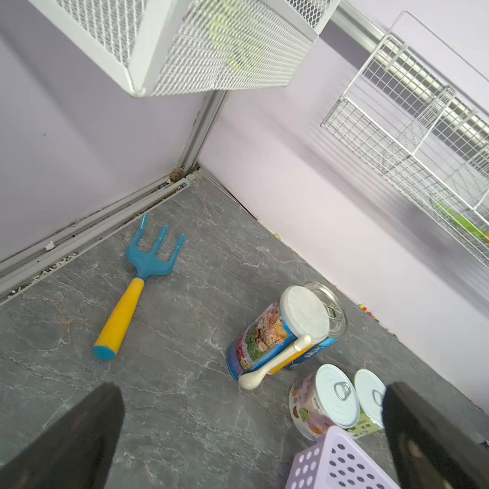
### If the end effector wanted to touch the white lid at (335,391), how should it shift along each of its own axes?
120 mm right, 255 mm down and 187 mm forward

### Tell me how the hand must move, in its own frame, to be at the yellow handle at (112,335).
152 mm left, 140 mm down and 168 mm forward

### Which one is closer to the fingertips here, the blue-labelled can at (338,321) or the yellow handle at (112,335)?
yellow handle

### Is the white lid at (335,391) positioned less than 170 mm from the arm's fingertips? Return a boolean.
False

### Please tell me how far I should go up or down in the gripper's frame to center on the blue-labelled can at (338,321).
189 mm down

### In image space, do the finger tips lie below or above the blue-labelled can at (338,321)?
Below

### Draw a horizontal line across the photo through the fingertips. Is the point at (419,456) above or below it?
Below

